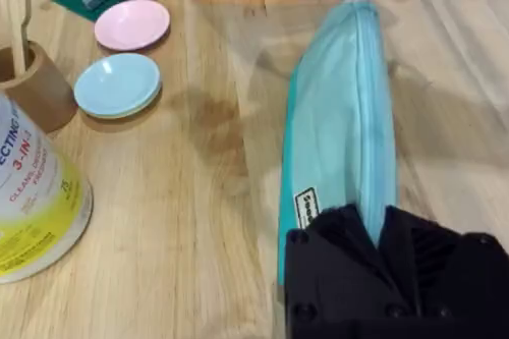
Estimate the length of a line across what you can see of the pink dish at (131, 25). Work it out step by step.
True size ≈ 7.9 cm
Opposite edges: (95, 25), (168, 25)
Apparent size = 168 - 95 = 73 px
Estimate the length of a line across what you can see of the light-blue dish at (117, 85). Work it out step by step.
True size ≈ 7.8 cm
Opposite edges: (75, 99), (158, 71)
Apparent size = √((158 - 75)² + (99 - 71)²) = 88 px
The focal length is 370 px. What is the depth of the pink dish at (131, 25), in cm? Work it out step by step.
Distance = focal length · true size / apparent size = 370 · 7.9 / 73 = 40.0 cm
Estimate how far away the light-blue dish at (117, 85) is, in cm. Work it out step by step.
Distance = focal length · true size / apparent size = 370 · 7.8 / 88 = 32.8 cm
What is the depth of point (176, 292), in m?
0.262
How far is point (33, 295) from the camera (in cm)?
26.6
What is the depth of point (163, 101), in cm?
35.2
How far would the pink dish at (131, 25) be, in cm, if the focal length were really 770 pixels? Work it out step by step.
Distance = focal length · true size / apparent size = 770 · 7.9 / 73 = 83.3 cm
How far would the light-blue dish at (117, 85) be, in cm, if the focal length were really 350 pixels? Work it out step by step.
Distance = focal length · true size / apparent size = 350 · 7.8 / 88 = 31.0 cm
